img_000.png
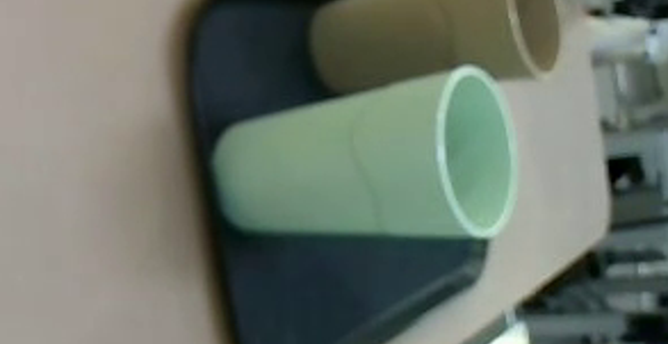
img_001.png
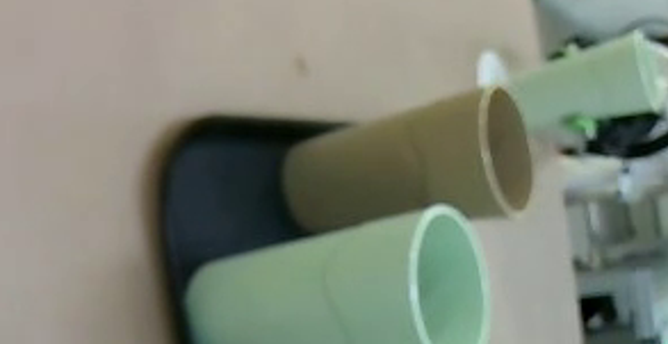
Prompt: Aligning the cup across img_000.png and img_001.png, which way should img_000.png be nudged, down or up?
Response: down

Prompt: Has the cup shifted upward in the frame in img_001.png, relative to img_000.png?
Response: no

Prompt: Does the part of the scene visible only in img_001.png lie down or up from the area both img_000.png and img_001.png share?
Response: up

